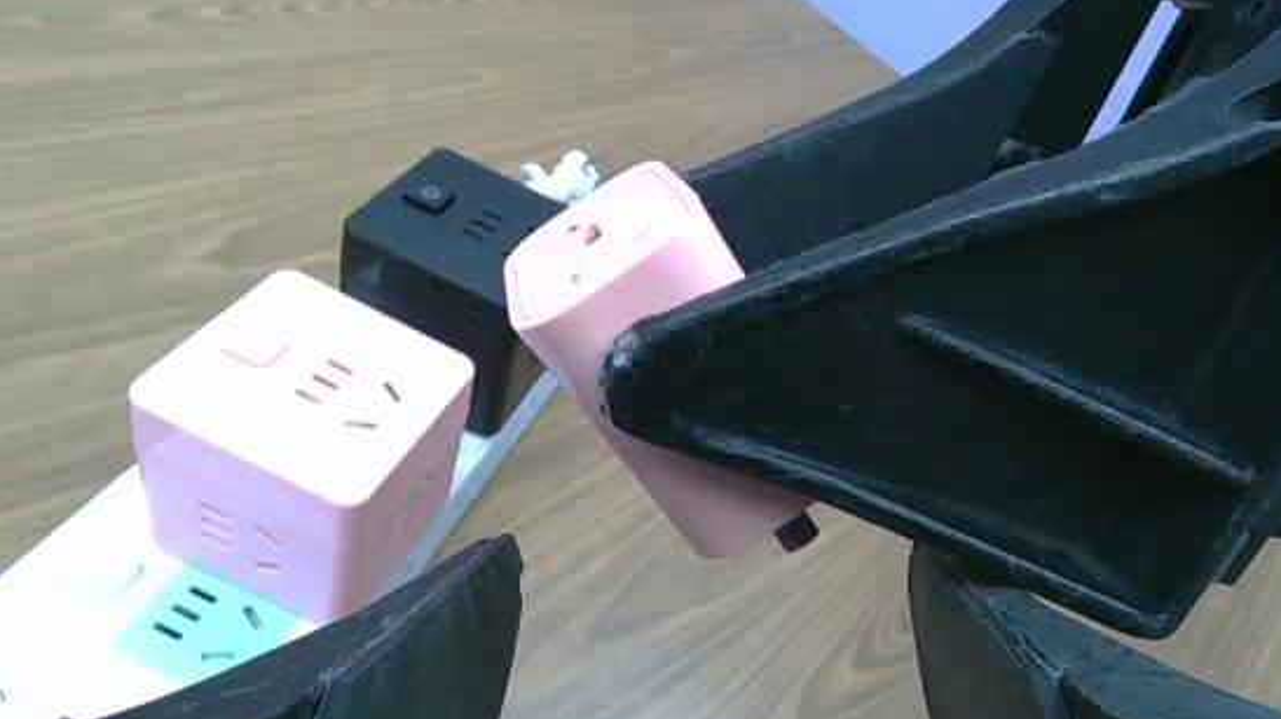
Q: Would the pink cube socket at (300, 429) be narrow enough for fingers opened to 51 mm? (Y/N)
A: N
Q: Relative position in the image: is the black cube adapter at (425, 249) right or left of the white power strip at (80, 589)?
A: right
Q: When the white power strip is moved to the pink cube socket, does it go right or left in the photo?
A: right
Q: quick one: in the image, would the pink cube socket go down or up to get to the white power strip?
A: down
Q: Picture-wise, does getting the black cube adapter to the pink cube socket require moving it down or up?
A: down
